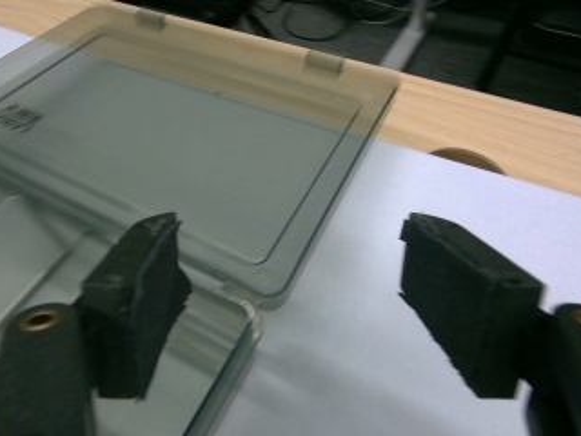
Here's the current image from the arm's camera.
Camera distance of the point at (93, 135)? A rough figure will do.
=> 8 inches.
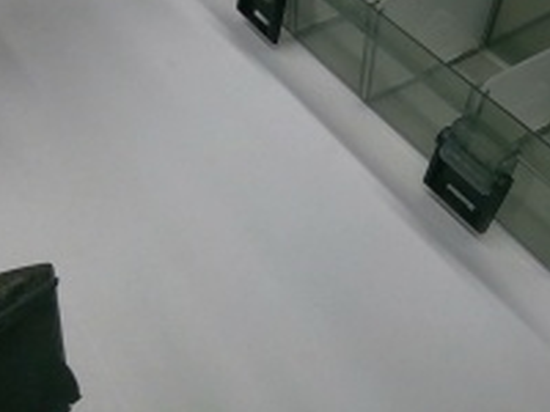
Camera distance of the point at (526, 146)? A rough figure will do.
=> 6 inches.
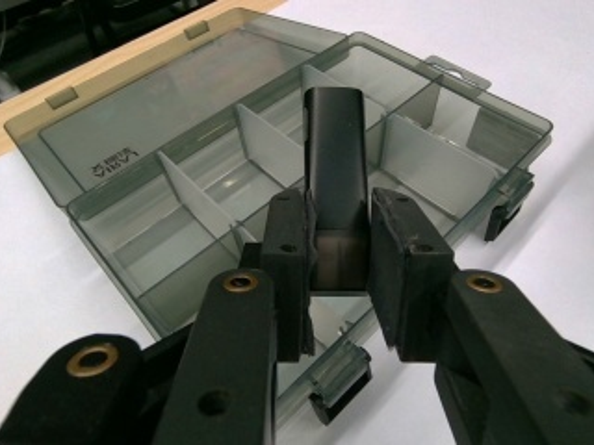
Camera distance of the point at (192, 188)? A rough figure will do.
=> 7 inches.
